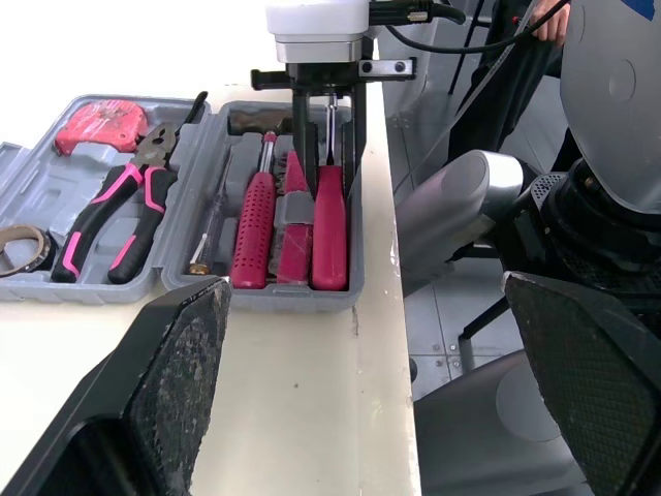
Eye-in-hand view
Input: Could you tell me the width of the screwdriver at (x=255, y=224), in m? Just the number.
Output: 0.021
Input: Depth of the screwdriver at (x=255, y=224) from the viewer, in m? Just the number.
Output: 0.262
